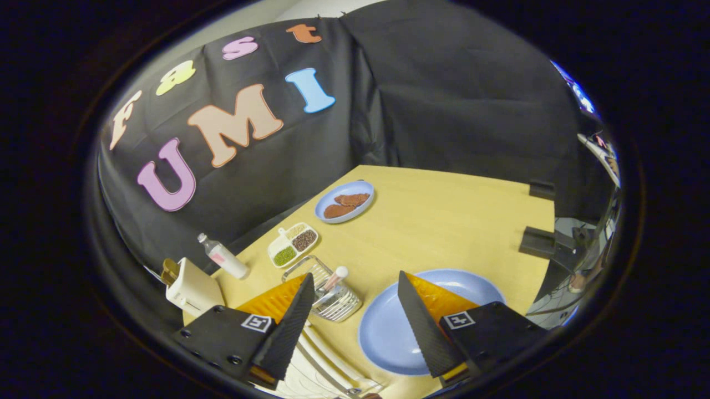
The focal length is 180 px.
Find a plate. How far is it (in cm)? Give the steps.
Location: (356, 187)
Edges: (317, 216), (373, 188)
Size in the image = sqrt((373 - 317)^2 + (216 - 188)^2) = 63 px
Actual size ≈ 21.7 cm
Depth = focal length * actual size / size in the image = 180 * 21.7 / 63 = 62.0 cm
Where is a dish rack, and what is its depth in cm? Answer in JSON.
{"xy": [336, 303], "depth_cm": 23.7}
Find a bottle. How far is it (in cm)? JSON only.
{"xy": [218, 252], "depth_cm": 38.3}
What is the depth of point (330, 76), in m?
0.705
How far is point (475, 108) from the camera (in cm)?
57.5
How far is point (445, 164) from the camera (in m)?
0.913
